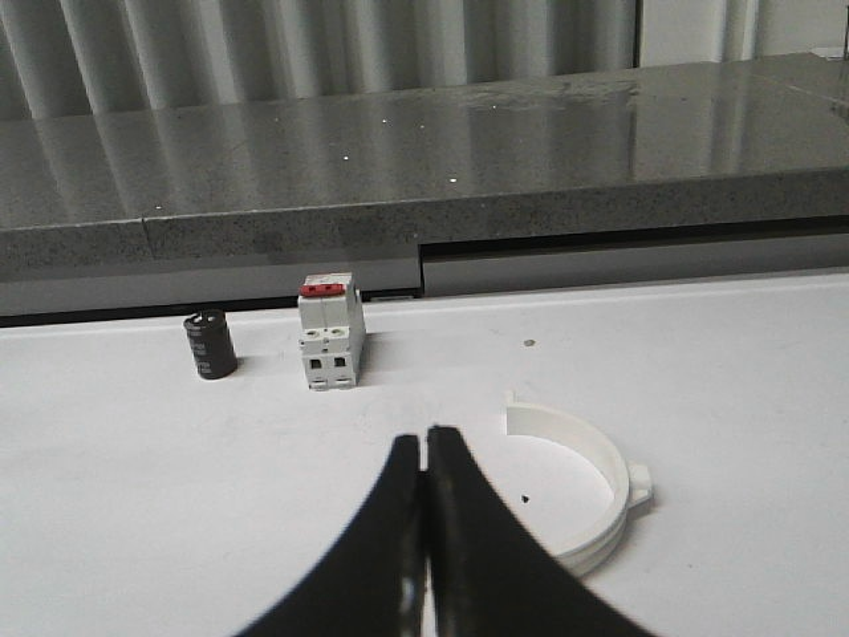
[INFO] the cylinder near [207, 332] lateral side relative to the gripper: left
[INFO] fingers to the breaker near [328, 301] forward along the gripper's pointing direction: 0.334 m
[INFO] depth to the cylinder near [207, 332]: 0.487 m
[INFO] the breaker near [328, 301] lateral position vs fingertips: 0.071 m to the left
